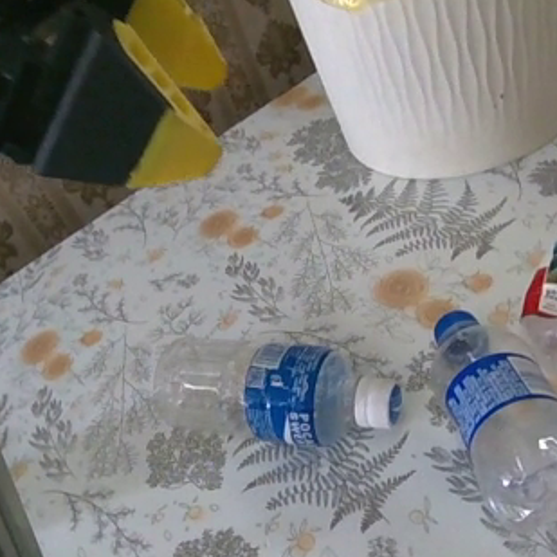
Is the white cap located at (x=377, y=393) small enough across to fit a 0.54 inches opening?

Nope.

